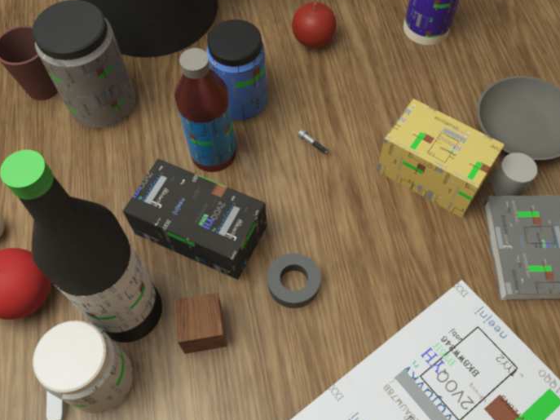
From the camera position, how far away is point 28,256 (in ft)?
2.119

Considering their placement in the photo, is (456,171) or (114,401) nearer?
(114,401)

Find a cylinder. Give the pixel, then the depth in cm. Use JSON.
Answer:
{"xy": [513, 174], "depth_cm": 70.2}

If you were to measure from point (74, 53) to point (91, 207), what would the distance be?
262 millimetres

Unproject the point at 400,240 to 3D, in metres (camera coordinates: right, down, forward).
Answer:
(0.144, 0.037, 0.711)

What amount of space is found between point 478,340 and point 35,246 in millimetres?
463

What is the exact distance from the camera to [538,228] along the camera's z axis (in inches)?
27.22

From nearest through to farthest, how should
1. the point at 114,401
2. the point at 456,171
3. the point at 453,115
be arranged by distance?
the point at 114,401
the point at 456,171
the point at 453,115

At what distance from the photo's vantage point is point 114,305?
561 millimetres

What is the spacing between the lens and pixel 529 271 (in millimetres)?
666

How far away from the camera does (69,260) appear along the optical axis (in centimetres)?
48.1

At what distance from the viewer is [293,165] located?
0.764 metres

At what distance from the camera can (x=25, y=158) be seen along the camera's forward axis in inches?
16.34

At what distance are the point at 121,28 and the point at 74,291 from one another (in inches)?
16.83

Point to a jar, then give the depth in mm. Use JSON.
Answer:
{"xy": [84, 62], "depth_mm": 687}

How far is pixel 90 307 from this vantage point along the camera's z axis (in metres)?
0.552

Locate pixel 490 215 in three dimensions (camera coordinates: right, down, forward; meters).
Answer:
(0.252, 0.007, 0.713)

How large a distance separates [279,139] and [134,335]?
12.12 inches

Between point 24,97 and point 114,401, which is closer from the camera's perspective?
point 114,401
